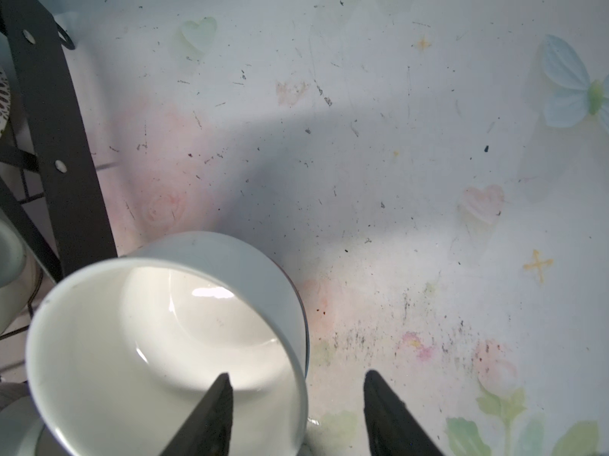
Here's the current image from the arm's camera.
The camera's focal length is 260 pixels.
pixel (137, 93) depth (from camera) - 23.7 centimeters.
pixel (318, 204) range from camera - 22.9 centimeters.
dist pixel (537, 241) to pixel (194, 125) - 31.8 centimeters.
true distance pixel (359, 147) to pixel (137, 93) - 20.9 centimeters.
